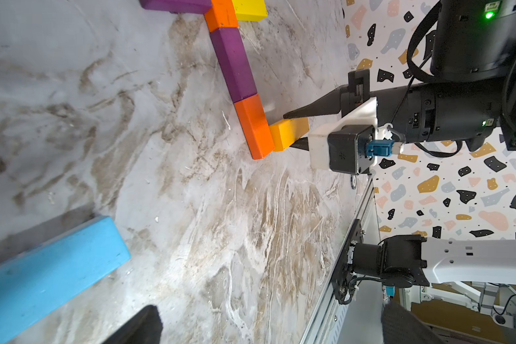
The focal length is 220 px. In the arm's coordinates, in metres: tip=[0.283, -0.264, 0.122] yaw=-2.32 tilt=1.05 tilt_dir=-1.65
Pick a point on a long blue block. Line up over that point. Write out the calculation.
Long blue block: pixel (36, 281)
Spot straight below the gripper: (147, 273)
Error right in the image ≈ -0.058 m
Error up in the image ≈ 0.011 m, after correcting for the viewing angle (in raw pixels, the point is below the landing spot)
Image right, in the arm's axes = (cos(yaw), sin(yaw)) = (cos(-2.32), sin(-2.32)) = (-0.681, -0.732)
Image up, in the arm's axes = (-sin(yaw), cos(yaw)) = (0.732, -0.681)
Move = error right × image right + error up × image up = -0.058 × (-0.681, -0.732) + 0.011 × (0.732, -0.681) = (0.048, 0.035) m
Target = tip + move = (0.283, -0.264) + (0.048, 0.035) = (0.331, -0.229) m
Distance to move = √(0.048² + 0.035²) = 0.059 m
Lined up already (within 0.02 m)? 0.059 ≥ 0.02, so no
